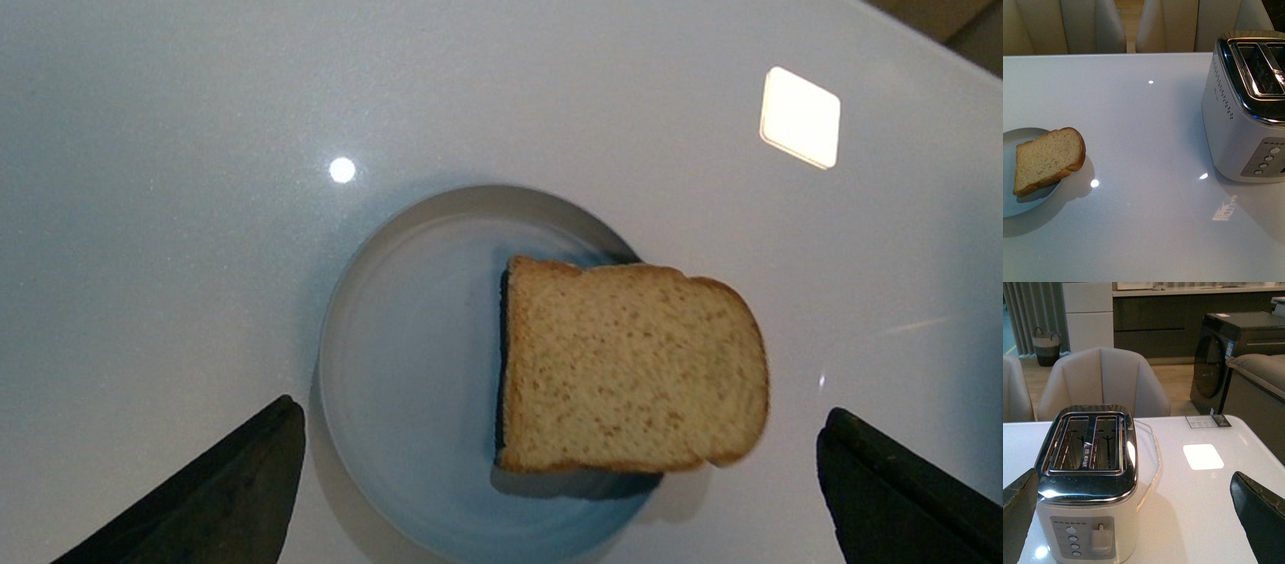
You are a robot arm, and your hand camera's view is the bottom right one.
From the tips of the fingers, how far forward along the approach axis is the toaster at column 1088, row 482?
Looks like 5.9 inches.
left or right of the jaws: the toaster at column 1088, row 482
left
